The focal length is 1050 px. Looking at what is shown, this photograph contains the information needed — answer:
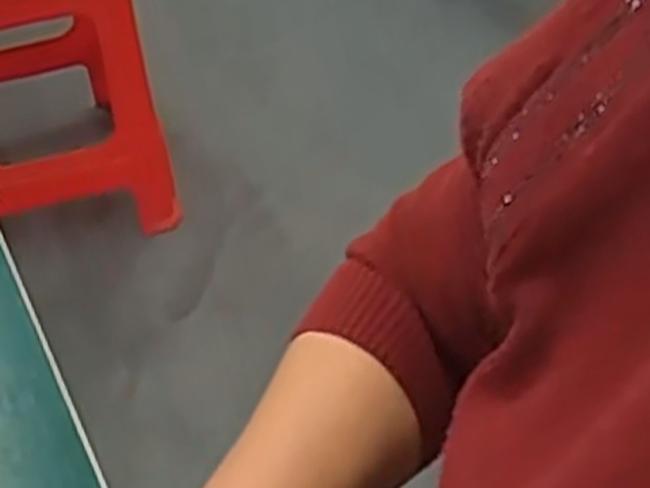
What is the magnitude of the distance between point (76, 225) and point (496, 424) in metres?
1.419

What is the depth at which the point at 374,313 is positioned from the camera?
0.437 m

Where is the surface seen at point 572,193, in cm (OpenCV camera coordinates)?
(5.8, -1.2, 27.3)

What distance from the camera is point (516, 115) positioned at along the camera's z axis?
0.284 meters

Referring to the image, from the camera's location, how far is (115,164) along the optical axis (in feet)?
5.547

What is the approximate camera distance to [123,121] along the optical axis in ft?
5.656

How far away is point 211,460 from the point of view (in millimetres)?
1439

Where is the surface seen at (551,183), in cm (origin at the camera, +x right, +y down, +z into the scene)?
(5.4, -1.4, 27.7)

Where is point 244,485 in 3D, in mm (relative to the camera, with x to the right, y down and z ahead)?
(-29, 86, 373)

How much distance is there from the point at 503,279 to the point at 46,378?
0.892 feet

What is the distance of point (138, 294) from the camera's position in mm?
1700

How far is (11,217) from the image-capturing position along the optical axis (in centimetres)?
155.1

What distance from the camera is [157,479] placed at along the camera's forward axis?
137.3cm

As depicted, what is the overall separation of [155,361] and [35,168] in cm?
34.9

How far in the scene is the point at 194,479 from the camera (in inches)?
54.93
